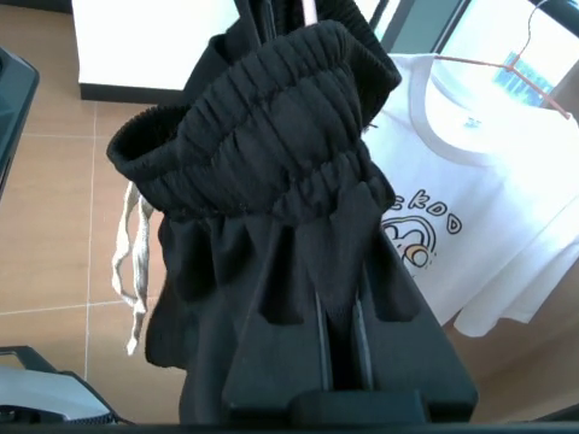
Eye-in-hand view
How far away does the point at (44, 415) sit from the point where this was shot? Answer in meters. Number only. -> 0.86
which one closer to camera, the point at (118, 41) or the point at (531, 113)? -> point at (531, 113)
distance camera the point at (70, 34)
Answer in meters. Number only. -> 2.22
Find the distance between the point at (70, 151) and the camera. Answer in meters. Number only. -> 1.67
